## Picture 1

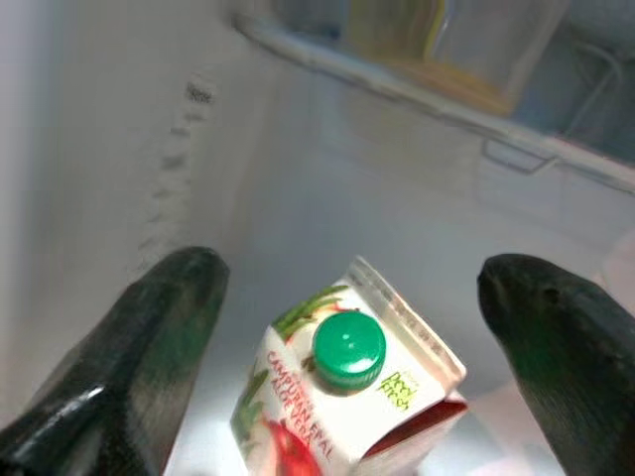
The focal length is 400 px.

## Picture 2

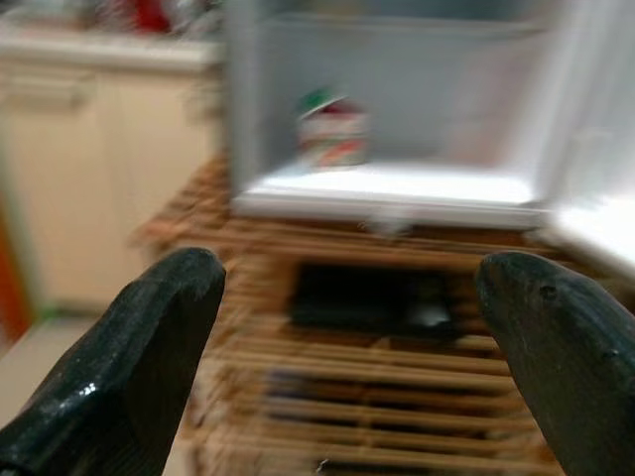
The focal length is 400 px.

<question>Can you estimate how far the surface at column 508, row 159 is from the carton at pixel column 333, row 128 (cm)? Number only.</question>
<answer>23.6</answer>
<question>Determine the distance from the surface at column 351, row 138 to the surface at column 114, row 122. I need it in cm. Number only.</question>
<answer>63.2</answer>
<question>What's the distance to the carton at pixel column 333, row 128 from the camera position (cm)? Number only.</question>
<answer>50.5</answer>
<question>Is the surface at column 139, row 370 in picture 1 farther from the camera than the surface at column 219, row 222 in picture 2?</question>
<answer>Nope</answer>
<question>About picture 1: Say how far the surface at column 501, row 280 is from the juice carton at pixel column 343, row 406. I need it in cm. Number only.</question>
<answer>7.0</answer>
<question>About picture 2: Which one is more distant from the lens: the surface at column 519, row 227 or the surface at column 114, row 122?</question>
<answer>surface at column 114, row 122</answer>
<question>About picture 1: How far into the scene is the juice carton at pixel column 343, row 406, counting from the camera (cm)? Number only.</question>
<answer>13.1</answer>
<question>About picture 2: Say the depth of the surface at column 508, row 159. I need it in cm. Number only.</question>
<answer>52.8</answer>
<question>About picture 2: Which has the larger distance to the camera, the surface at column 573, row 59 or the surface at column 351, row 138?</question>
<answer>surface at column 351, row 138</answer>
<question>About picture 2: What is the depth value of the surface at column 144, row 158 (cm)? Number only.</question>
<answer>91.7</answer>
